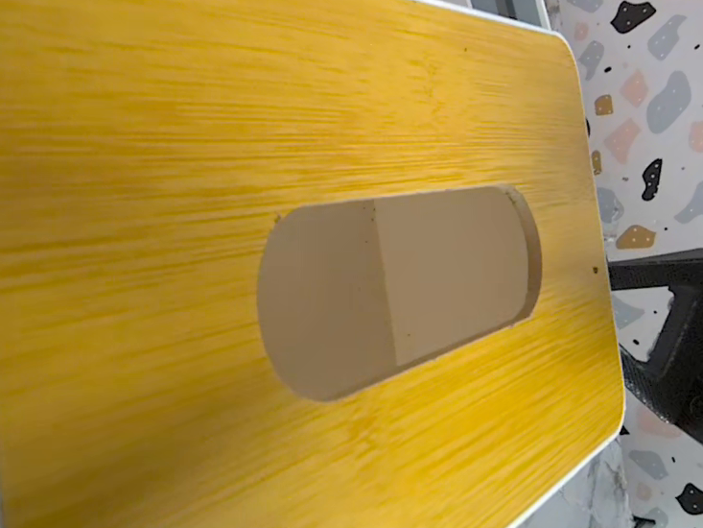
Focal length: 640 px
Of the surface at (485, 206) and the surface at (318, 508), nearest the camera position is the surface at (318, 508).
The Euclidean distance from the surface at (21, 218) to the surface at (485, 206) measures one hundred twenty-eight millimetres.
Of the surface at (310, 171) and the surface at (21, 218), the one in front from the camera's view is the surface at (21, 218).
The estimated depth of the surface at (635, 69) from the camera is seven hundred twenty-four millimetres.
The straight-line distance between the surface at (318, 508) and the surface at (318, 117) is sixty-nine millimetres.
